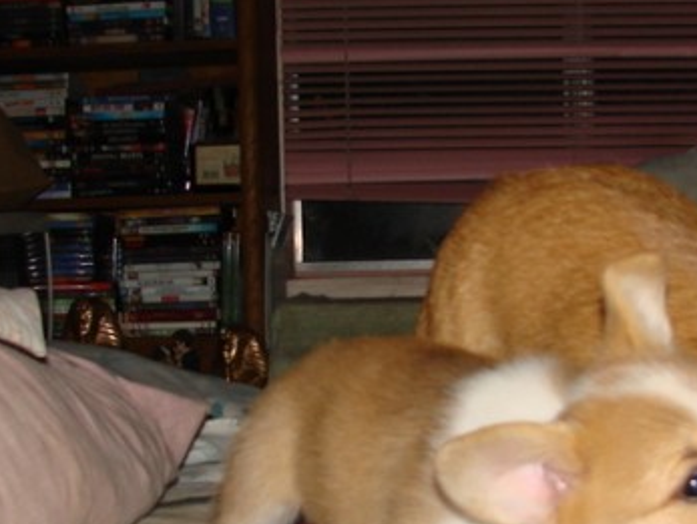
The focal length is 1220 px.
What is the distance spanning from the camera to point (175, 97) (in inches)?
220

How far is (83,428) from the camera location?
6.20 feet

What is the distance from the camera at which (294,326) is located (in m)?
4.99

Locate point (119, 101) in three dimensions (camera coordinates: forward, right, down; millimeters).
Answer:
(5577, -1016, -713)

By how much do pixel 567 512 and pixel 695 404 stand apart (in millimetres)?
208

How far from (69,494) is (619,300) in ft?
2.65

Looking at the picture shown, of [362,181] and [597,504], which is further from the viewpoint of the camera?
[362,181]

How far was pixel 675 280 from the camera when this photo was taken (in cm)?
193

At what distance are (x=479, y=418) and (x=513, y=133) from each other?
4.54 m

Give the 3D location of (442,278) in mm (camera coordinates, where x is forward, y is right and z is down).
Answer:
(2465, 191, 33)

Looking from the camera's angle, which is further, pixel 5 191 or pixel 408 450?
pixel 5 191

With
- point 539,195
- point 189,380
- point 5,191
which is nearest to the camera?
point 539,195

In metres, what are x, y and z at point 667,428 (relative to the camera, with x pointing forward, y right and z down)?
(1.46, 0.39, 0.20)

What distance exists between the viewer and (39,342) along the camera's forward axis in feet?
6.38

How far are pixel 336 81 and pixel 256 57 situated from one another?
83cm

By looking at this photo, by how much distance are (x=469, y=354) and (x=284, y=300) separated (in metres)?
3.41

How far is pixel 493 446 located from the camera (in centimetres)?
135

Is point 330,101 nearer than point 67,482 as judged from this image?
No

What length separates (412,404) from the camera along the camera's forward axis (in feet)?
5.82

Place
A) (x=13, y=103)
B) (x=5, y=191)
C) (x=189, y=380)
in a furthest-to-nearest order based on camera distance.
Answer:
1. (x=13, y=103)
2. (x=5, y=191)
3. (x=189, y=380)

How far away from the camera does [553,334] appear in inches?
78.9

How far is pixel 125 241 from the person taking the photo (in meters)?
5.63

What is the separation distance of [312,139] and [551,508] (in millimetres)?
4737
